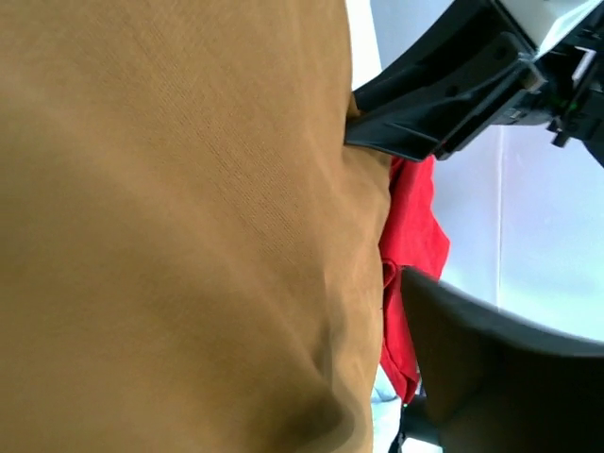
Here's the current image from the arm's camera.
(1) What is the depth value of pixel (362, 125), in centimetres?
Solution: 23.1 centimetres
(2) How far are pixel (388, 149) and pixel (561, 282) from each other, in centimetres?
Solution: 54.4 centimetres
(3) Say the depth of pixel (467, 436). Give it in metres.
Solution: 0.084 metres
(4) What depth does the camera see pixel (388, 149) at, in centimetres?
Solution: 25.6 centimetres
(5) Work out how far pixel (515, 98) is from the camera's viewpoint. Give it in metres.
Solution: 0.221 metres
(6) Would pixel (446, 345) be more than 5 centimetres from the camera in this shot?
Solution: yes
